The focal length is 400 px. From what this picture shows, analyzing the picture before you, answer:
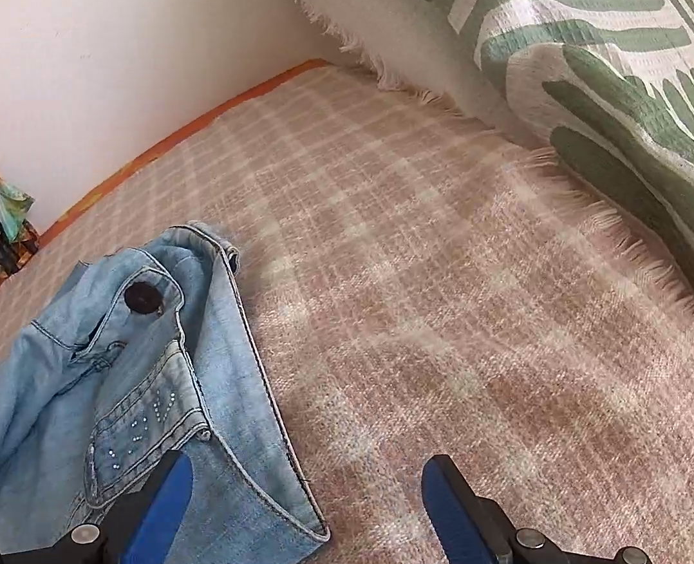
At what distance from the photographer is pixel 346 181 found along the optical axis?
0.266 meters

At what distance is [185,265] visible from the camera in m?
0.216

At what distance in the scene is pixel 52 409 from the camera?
20.2 cm

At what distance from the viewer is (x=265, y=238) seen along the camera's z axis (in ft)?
0.824

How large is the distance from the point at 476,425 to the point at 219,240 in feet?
0.551

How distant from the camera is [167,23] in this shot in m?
0.406

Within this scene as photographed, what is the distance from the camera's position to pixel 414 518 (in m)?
0.122

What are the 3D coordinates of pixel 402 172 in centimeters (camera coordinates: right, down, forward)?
(3.7, -7.2, 25.3)

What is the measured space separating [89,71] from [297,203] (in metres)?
0.409

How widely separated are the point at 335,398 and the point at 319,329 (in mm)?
39

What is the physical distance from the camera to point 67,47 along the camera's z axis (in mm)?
360

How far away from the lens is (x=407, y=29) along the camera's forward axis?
1.011 ft

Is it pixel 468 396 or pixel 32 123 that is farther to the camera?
pixel 32 123

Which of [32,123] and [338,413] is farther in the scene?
[32,123]

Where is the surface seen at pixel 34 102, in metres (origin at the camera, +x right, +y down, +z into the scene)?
(-0.410, -0.276, 0.379)

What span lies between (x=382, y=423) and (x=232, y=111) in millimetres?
416

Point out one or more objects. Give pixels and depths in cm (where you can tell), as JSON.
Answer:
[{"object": "jeans", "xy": [145, 394], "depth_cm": 16.2}, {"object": "dark button", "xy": [143, 297], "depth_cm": 21.2}, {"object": "blanket", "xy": [460, 323], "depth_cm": 16.8}, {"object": "green-and-white leaf-print pillow", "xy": [589, 14]}]

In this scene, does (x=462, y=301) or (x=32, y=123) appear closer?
(x=462, y=301)
